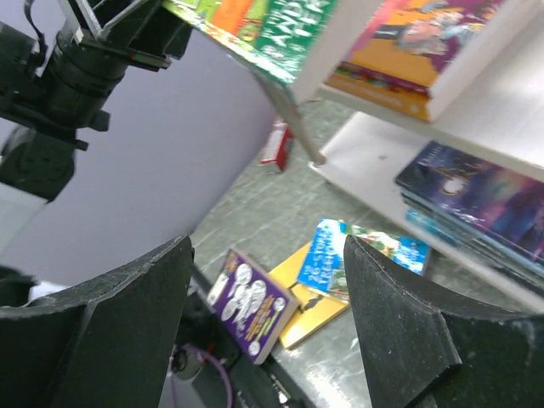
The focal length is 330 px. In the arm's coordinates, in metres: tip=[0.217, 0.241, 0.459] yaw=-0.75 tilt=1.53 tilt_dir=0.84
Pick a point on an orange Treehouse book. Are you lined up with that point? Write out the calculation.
Orange Treehouse book: at (412, 38)
Where the gripper would land if it went straight down: (436, 386)
Gap right in the picture ≈ 0.095 m, after correcting for the viewing angle (in raw pixels, the point is left of the landing spot)
Gap up in the picture ≈ 0.186 m
Picture right, in the arm's axes = (cos(yaw), sin(yaw)) = (cos(-0.75), sin(-0.75)) = (0.732, -0.682)
Picture up, in the arm's axes = (-sin(yaw), cos(yaw)) = (0.682, 0.732)
Move = gap right × picture right + gap up × picture up = 0.095 × (0.732, -0.682) + 0.186 × (0.682, 0.732) = (0.196, 0.071) m
New position = tip + move = (0.217, 0.241) + (0.196, 0.071) = (0.413, 0.312) m
Length of the move = √(0.196² + 0.071²) = 0.208 m
Lined up (within 0.02 m)? 0.208 ≥ 0.02, so no
